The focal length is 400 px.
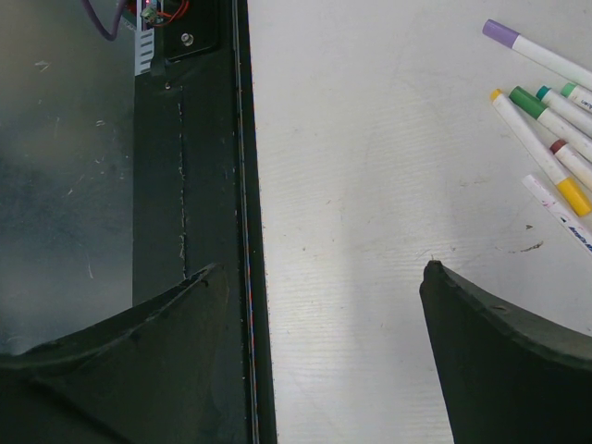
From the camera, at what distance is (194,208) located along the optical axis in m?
0.43

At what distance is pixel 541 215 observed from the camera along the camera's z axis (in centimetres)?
30.0

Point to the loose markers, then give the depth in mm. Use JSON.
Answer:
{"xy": [582, 139], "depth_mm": 288}

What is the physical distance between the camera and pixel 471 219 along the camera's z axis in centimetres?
32.1

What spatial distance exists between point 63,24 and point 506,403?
66.1 cm

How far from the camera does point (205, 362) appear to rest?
0.13 meters

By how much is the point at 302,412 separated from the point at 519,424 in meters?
0.31

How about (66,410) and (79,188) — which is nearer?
(66,410)

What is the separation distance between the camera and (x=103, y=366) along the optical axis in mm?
70

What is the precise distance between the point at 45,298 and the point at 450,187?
468 millimetres

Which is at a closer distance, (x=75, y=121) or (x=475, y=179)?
(x=475, y=179)

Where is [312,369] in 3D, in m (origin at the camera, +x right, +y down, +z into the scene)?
(0.015, 0.131, 0.354)

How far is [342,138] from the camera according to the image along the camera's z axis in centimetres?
37.5

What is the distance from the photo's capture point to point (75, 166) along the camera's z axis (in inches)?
19.79

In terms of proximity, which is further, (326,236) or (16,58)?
(16,58)

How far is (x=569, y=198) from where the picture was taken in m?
0.29

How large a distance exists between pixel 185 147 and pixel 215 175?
0.173ft

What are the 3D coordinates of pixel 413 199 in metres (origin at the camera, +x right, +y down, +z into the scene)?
(0.102, -0.020, 0.342)
